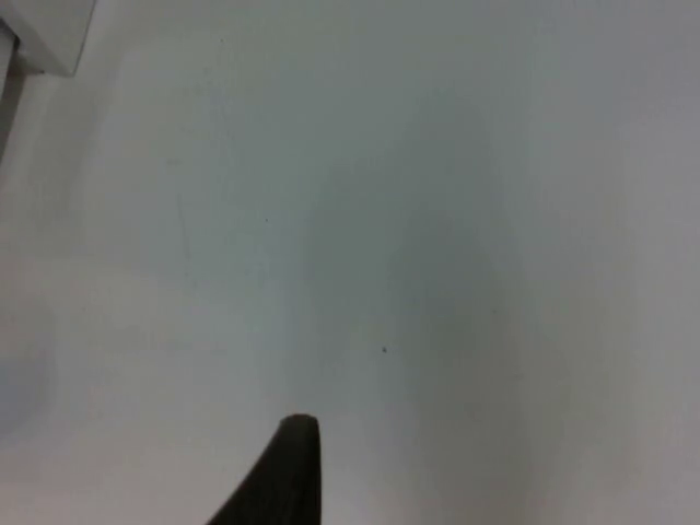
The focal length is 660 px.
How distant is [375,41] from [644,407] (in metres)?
0.266

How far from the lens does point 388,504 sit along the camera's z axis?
345mm

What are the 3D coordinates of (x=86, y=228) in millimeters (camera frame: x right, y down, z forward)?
(-154, -32, 395)

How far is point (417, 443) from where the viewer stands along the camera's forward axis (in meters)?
0.353

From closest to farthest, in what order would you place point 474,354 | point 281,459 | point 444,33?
point 281,459 → point 474,354 → point 444,33

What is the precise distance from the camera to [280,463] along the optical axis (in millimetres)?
98

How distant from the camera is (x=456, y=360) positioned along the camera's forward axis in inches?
14.32

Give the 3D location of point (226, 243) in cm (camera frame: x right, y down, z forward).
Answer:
(-7.1, -2.2, 38.8)

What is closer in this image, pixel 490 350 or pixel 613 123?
pixel 490 350

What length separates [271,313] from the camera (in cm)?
37.5

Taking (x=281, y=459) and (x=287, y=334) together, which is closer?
(x=281, y=459)

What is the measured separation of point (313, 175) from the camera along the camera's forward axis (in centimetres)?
39.7

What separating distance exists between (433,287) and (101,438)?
19.9 cm

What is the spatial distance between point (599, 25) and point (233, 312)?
28.5cm

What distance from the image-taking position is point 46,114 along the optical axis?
1.367ft

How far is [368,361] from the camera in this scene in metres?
0.366

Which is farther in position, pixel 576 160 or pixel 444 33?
pixel 444 33

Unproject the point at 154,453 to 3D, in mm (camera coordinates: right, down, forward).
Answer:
(-103, 92, 357)

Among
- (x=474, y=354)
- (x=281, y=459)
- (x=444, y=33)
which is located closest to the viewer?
(x=281, y=459)

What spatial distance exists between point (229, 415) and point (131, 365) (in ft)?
0.203

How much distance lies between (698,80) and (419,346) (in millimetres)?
235

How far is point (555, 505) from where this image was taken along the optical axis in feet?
1.120
